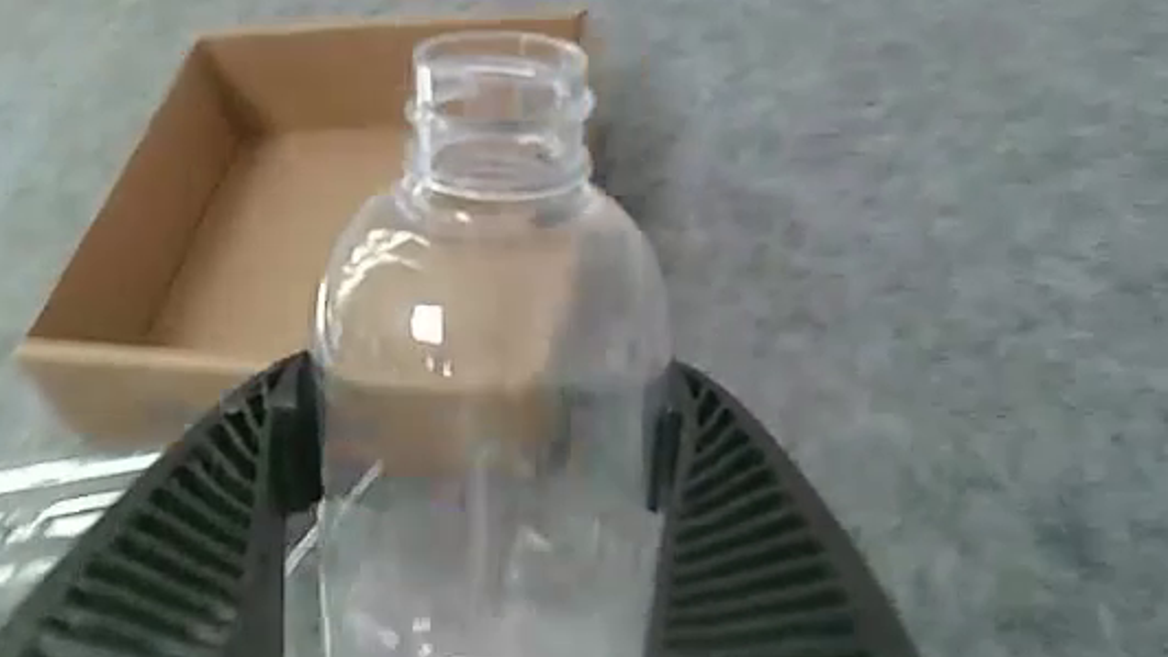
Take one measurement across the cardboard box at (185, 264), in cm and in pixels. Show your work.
Real size ≈ 17.9 cm
Edges: (56, 408), (407, 20)
Size in the image = √((407 - 56)² + (408 - 20)²) = 523 px
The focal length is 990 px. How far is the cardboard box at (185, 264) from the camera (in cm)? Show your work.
Distance from the camera = focal length × real size / size in the image = 990 × 17.9 / 523 = 33.9 cm
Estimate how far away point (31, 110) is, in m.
0.462
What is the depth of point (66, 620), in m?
0.082
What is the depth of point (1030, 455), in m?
0.264
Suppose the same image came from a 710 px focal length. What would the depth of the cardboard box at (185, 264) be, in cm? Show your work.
Distance from the camera = focal length × real size / size in the image = 710 × 17.9 / 523 = 24.3 cm
